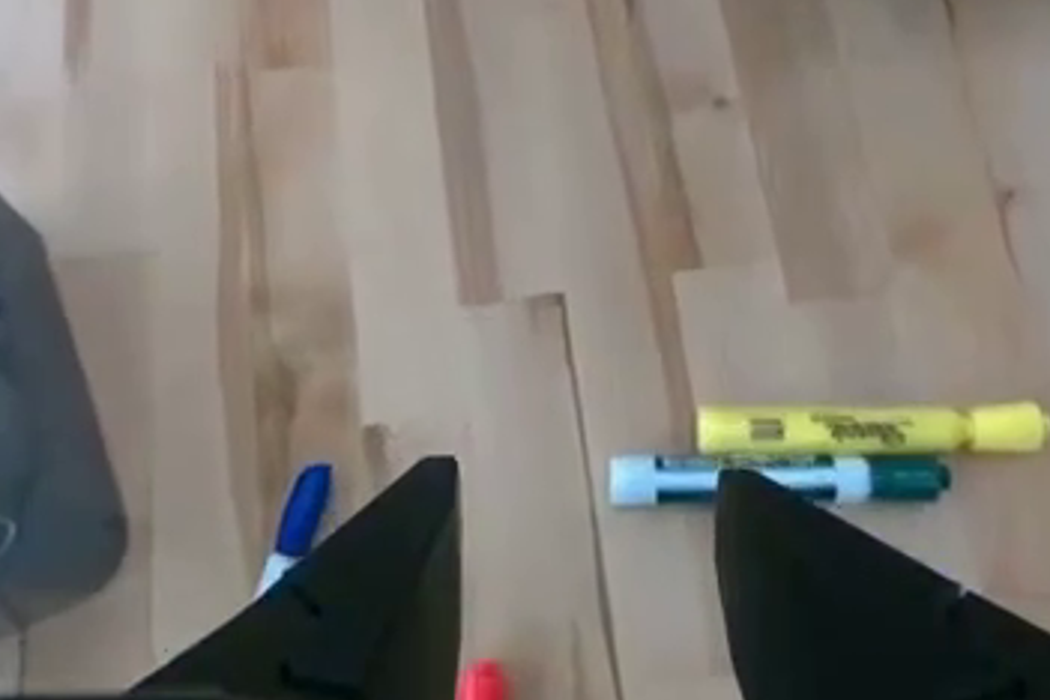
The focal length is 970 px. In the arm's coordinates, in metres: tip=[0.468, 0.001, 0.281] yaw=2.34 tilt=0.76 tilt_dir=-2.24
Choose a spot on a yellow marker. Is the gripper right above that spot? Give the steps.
Yellow marker: at (872, 426)
Spot straight below the gripper: (639, 677)
Gap right in the picture ≈ 0.088 m
Gap up in the picture ≈ 0.083 m
Picture right, in the arm's axes = (cos(yaw), sin(yaw)) = (cos(2.34), sin(2.34)) = (-0.696, 0.718)
Picture up, in the arm's axes = (-sin(yaw), cos(yaw)) = (-0.718, -0.696)
Move = gap right × picture right + gap up × picture up = 0.088 × (-0.696, 0.718) + 0.083 × (-0.718, -0.696) = (-0.121, 0.005) m
Target = tip + move = (0.468, 0.001) + (-0.121, 0.005) = (0.347, 0.006) m
Length of the move = √((-0.121)² + 0.005²) = 0.121 m
Lined up (within 0.02 m)? 0.121 ≥ 0.02, so no
